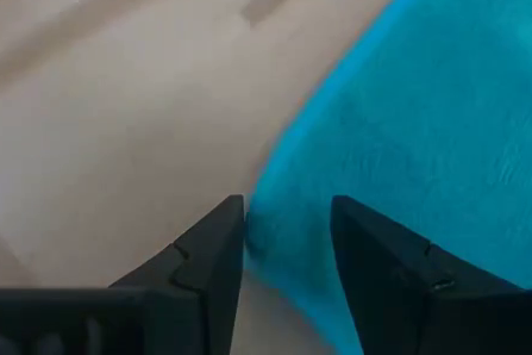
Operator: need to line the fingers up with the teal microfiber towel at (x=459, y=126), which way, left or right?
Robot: right
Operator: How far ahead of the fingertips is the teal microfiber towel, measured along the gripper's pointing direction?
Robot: 3.1 cm
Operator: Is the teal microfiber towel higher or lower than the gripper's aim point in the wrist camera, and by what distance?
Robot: up 1.4 cm
